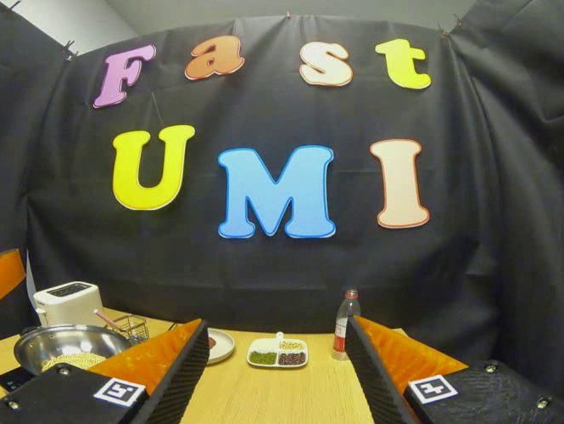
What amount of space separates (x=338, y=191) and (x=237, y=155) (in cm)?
32.5

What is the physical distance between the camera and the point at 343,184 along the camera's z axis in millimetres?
771

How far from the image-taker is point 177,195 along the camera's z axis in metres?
0.808

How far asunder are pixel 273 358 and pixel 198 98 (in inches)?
36.55

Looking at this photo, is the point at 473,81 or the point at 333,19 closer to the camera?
the point at 473,81

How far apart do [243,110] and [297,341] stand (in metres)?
0.804

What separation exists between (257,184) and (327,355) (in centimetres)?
58.1

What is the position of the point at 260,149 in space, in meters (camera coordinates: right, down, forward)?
(-0.063, -0.211, 0.796)

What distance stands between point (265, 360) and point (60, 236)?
91.3 centimetres

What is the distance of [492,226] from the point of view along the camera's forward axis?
654mm

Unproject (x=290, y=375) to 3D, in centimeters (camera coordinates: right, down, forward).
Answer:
(2.3, 43.7, 53.4)

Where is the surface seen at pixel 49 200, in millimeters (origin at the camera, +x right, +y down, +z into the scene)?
(-924, -53, 791)

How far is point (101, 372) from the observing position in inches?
2.83

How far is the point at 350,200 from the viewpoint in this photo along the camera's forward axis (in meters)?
0.767

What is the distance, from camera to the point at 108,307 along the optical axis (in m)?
0.809

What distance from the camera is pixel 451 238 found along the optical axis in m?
0.721

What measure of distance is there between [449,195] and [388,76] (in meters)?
0.491

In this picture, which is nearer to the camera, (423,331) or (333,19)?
(423,331)

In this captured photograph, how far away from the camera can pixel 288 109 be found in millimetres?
796

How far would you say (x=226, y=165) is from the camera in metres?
0.800
